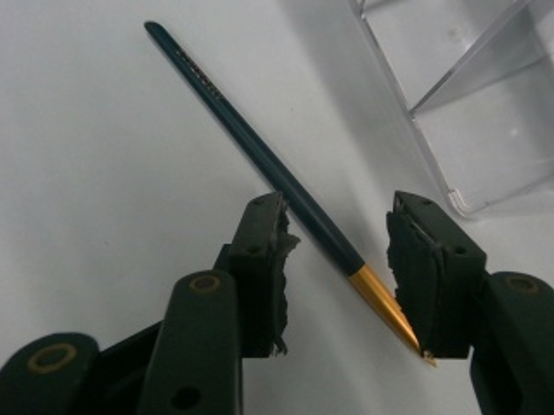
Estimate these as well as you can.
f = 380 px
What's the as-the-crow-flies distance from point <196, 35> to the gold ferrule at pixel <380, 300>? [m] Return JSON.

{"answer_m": 0.110}

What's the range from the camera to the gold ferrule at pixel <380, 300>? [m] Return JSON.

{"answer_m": 0.120}

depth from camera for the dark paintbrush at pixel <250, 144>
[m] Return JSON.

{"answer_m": 0.127}

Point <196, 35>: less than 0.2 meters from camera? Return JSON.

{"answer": true}

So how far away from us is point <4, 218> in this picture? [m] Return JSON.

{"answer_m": 0.130}

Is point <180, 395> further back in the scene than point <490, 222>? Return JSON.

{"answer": false}

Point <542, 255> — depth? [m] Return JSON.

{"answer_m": 0.124}

